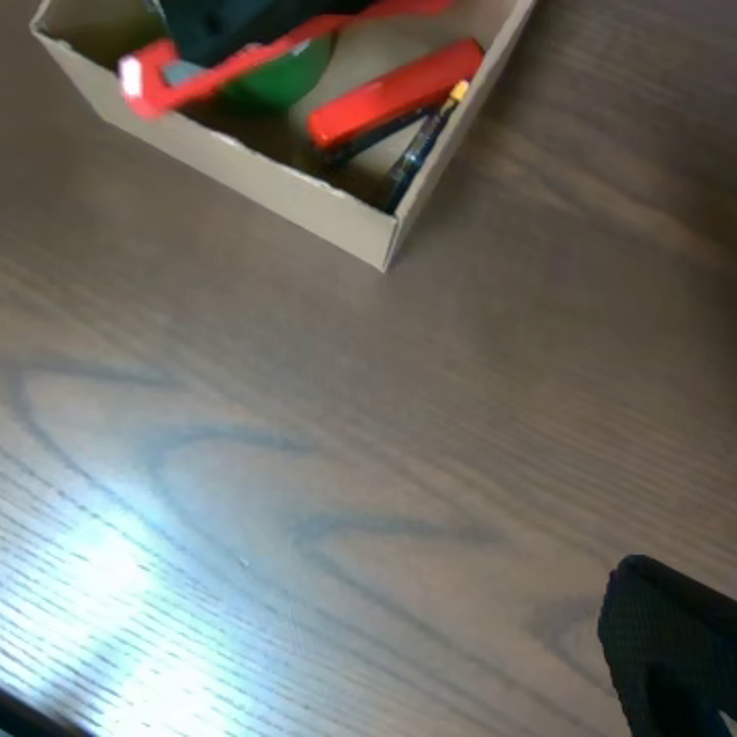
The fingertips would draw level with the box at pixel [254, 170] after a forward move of 0.247 meters.
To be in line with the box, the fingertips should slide 0.015 meters left.
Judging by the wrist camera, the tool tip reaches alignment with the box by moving up.
